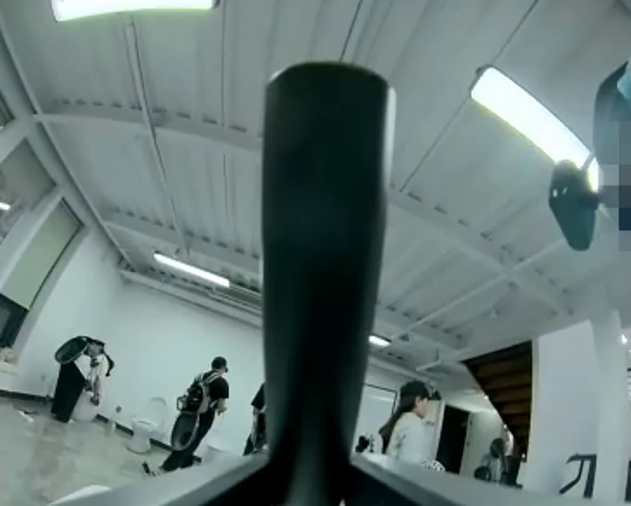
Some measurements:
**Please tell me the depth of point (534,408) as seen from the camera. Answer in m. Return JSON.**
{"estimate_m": 1.94}

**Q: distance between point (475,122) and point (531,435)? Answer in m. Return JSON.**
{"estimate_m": 2.88}

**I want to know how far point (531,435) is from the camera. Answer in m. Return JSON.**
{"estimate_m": 1.78}

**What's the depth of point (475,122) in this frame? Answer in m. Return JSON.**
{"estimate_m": 1.44}

